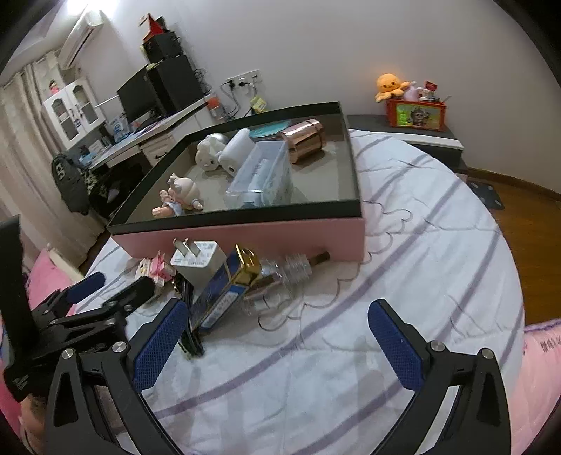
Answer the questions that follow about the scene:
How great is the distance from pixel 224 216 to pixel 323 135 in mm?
183

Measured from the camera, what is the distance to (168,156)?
31.1cm

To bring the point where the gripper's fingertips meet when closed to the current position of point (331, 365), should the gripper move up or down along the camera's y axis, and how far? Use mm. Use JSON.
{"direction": "down", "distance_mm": 41}

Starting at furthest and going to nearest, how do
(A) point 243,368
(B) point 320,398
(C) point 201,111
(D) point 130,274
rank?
(C) point 201,111 → (D) point 130,274 → (A) point 243,368 → (B) point 320,398

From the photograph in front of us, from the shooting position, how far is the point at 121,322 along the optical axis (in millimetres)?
101

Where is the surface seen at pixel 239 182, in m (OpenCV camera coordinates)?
(-0.027, -0.043, 0.158)

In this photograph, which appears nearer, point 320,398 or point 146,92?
point 320,398

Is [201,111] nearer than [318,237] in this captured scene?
No

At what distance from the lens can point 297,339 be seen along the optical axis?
0.436 ft

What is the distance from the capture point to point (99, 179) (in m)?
1.325

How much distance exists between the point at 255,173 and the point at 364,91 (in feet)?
4.125

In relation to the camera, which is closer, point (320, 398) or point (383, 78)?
point (320, 398)

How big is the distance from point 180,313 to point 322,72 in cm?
135.6

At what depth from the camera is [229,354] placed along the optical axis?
0.138 meters

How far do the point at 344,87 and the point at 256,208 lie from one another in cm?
128.1

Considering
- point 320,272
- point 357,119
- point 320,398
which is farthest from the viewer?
point 357,119

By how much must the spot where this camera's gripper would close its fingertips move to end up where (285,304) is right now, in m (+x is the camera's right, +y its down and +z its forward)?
(0.006, 0.011, 0.024)

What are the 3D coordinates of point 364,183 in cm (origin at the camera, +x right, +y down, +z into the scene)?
(9.3, -6.0, 20.9)

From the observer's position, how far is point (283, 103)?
1.185 m

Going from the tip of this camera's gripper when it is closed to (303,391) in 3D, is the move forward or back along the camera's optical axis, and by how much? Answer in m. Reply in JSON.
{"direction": "back", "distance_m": 0.021}

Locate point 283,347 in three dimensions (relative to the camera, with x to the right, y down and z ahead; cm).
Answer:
(0.5, 7.2, 13.2)

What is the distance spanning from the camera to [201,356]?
0.141 meters

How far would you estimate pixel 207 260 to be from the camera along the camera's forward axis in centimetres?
14.3

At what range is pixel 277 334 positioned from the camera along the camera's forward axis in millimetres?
140

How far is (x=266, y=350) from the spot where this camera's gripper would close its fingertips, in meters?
0.040

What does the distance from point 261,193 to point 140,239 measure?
150 mm

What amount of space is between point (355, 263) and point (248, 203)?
92mm
